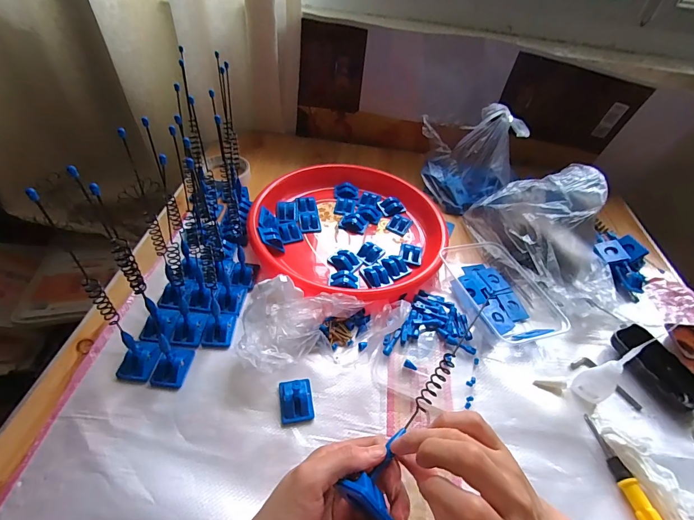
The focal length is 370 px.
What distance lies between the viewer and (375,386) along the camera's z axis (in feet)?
1.372

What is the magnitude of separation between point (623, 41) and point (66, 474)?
1111 mm

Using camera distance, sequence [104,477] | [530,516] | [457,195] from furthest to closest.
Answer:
1. [457,195]
2. [104,477]
3. [530,516]

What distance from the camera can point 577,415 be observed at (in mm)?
416

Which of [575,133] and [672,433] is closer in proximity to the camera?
[672,433]

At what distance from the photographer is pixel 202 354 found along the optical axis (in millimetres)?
422

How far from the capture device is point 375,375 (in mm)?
427

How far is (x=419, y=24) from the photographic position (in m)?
0.728

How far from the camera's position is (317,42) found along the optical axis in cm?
70.5

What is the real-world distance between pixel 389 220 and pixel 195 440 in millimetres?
426

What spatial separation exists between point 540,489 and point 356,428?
0.620ft

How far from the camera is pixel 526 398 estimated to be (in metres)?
0.429

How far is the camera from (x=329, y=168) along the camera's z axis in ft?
2.143

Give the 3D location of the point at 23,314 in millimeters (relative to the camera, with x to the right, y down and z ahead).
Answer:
(-720, 121, 814)

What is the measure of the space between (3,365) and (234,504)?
911 millimetres

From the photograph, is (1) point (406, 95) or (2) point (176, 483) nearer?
(2) point (176, 483)

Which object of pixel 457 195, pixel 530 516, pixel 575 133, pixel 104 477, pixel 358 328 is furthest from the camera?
pixel 575 133

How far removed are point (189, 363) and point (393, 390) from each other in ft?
0.762

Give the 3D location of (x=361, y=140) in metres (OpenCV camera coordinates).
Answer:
(0.032, -0.267, 0.821)

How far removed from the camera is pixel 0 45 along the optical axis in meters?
0.735

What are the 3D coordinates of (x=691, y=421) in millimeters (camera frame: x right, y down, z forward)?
(402, 189, 428)

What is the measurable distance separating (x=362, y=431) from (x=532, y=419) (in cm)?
19.2

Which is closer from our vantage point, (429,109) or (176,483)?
(176,483)
